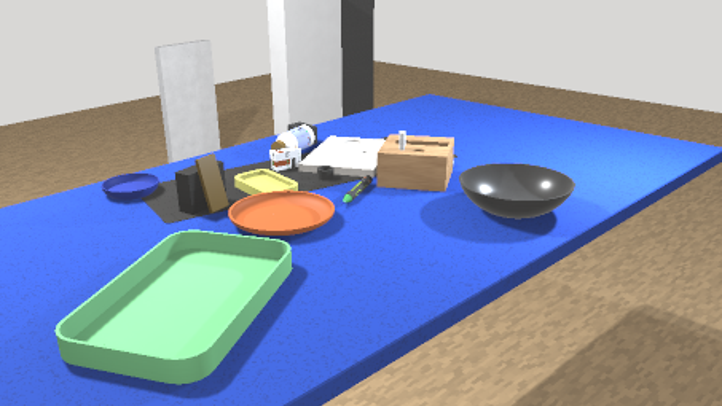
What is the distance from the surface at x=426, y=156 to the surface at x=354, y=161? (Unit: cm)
About 18.1 cm
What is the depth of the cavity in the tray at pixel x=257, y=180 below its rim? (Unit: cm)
About 0.8 cm
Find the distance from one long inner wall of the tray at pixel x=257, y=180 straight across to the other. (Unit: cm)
About 5.7 cm
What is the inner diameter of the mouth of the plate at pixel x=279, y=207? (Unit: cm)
About 16.3 cm
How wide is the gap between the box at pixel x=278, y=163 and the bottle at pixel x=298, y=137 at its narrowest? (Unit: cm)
About 2.5 cm
